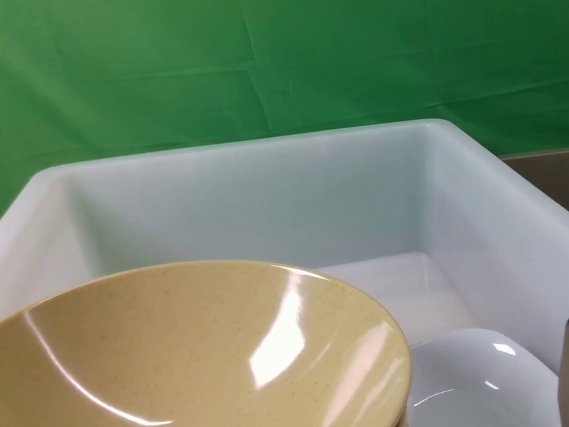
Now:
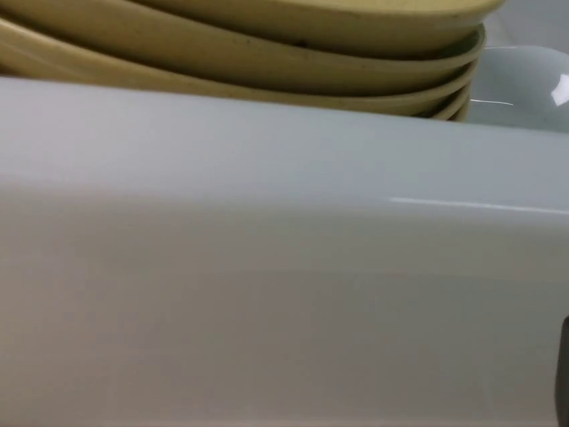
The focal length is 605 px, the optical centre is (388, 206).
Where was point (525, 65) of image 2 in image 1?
[457, 350]
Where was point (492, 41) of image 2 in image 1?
[434, 296]
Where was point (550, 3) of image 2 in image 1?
[470, 260]
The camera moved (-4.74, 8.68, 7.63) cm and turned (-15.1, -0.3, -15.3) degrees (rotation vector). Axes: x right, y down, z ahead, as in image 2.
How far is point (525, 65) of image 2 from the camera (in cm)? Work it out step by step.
Match in image 1: (457, 350)
Lens distortion: small
Without the rotation = (457, 350) rotated by (15.1, 0.3, 15.3) degrees = (440, 203)
Disparity in y = 203 - 65 = 138 px
Pixels from centre = 203 - 206 = -3 px
Depth = (focal length · move down - pixels from centre · move ahead) / disparity = (605 · 8.68 - (-3) · 7.63) / 138 = (5251.4 - (-22.89)) / 138 = 5274.29 / 138 = 38.2 cm
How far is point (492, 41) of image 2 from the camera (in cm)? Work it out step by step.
Match in image 1: (434, 296)
Lens distortion: small
Without the rotation = (434, 296) rotated by (15.1, 0.3, 15.3) degrees = (433, 147)
Disparity in y = 147 - 41 = 106 px
Pixels from centre = 147 - 206 = -59 px
Depth = (focal length · move down - pixels from centre · move ahead) / disparity = (605 · 8.68 - (-59) · 7.63) / 106 = (5251.4 - (-450.17)) / 106 = 5701.57 / 106 = 53.8 cm
